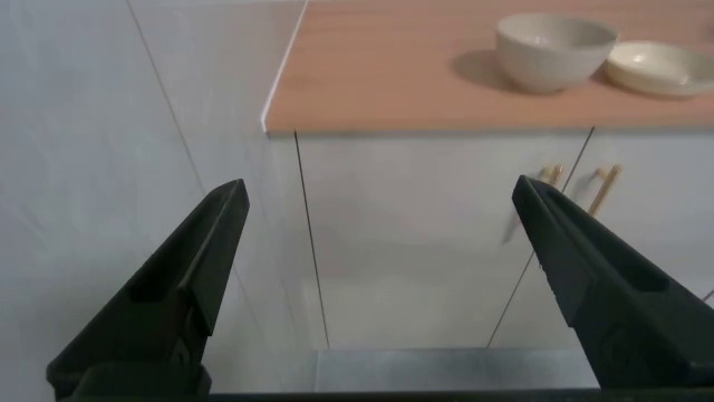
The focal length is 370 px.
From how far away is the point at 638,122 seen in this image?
16.81 inches

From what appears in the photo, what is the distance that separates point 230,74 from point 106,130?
0.544 feet

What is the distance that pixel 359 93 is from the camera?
1.514 feet

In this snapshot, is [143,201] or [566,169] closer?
[143,201]

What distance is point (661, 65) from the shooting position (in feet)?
1.736

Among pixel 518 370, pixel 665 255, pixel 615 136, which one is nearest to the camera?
pixel 615 136

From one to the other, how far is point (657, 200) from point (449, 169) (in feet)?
1.115

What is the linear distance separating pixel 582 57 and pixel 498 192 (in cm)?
19.1

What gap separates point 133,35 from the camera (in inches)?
6.83

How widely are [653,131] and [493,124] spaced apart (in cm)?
21.9

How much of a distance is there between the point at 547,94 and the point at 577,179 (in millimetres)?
128

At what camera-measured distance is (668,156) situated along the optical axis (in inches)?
19.05

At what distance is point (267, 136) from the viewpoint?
0.430m

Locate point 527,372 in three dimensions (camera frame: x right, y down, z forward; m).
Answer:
(0.452, 0.445, 0.949)

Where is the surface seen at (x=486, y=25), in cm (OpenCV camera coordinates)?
(25.6, -35.1, 70.4)

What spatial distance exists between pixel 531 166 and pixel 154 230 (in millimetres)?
451

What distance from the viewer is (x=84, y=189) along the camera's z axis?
14.7cm

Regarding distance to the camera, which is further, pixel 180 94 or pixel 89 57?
pixel 180 94

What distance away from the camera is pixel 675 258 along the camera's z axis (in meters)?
0.638

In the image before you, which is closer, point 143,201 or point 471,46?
point 143,201

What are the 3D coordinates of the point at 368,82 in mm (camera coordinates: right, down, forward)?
(17, -166, 490)

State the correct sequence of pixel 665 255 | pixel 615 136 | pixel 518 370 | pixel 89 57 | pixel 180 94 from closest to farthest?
pixel 89 57, pixel 180 94, pixel 615 136, pixel 665 255, pixel 518 370

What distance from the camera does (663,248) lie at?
617 millimetres
